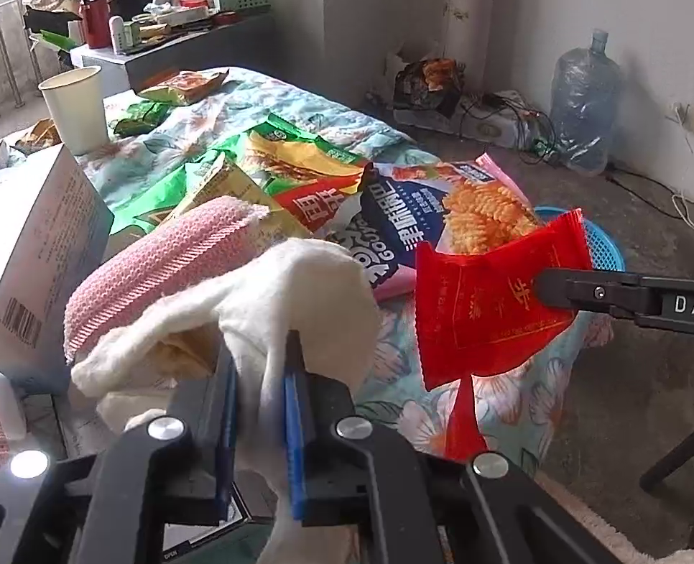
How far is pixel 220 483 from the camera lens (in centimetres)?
6.8

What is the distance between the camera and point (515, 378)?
25.7 cm

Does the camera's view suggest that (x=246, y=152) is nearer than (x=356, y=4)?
Yes

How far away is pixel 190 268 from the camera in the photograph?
143 millimetres

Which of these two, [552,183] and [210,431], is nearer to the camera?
[210,431]

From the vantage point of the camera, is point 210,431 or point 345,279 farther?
point 345,279

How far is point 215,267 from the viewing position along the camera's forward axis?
14.6 cm

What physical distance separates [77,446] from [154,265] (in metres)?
0.119

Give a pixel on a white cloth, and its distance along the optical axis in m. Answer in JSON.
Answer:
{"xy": [303, 298], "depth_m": 0.133}

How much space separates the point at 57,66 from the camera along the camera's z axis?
5.801ft

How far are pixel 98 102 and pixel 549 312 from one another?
1.465 ft

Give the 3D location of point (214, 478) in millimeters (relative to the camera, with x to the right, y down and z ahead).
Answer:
(-21, 34, 67)

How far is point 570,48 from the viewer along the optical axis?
1.352 m

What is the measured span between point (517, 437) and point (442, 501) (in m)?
0.201

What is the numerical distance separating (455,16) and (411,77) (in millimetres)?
305

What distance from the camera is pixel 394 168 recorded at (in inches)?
14.94

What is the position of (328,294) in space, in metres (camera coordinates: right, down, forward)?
(-0.006, 0.004, 0.141)

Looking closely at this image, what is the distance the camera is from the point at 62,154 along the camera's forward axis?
0.691ft
